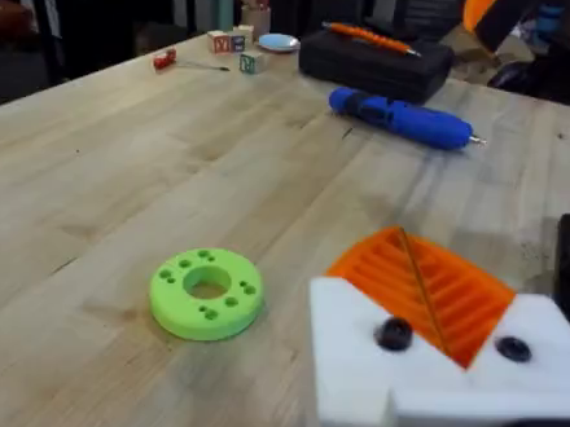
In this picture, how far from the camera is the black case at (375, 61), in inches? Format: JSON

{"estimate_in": 29.8}

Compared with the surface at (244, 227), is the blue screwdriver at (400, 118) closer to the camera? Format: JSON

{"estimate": false}

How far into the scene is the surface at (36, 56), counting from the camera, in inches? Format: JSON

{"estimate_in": 125.2}

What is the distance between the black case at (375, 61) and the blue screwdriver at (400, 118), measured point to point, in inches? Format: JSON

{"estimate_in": 6.1}

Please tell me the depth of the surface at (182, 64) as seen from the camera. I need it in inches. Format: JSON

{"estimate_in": 32.9}

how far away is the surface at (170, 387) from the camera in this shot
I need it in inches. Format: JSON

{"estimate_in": 12.5}

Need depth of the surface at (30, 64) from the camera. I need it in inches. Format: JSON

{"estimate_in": 120.7}

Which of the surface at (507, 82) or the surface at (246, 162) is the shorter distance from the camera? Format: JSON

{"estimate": "surface at (246, 162)"}

